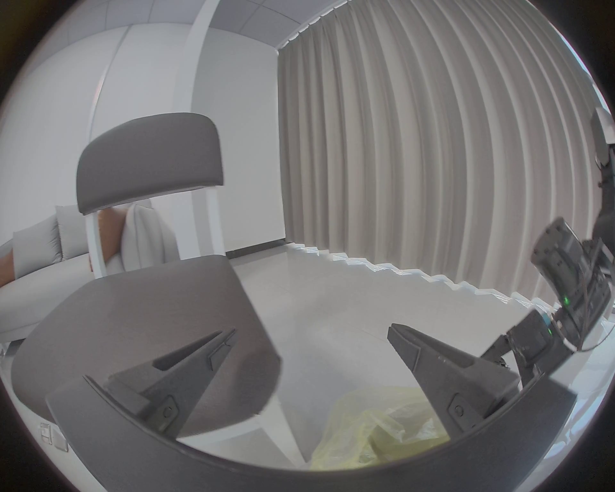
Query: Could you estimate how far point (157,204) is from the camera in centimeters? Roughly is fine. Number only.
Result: 110
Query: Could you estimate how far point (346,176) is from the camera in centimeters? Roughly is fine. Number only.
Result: 134
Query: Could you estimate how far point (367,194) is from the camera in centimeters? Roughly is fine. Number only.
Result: 129
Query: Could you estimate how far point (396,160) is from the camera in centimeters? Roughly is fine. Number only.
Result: 103
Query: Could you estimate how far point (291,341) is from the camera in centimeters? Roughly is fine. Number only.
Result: 64
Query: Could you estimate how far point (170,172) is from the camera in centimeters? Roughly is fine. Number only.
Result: 28
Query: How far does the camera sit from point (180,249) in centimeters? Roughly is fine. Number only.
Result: 79
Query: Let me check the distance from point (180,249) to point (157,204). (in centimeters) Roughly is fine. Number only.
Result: 78
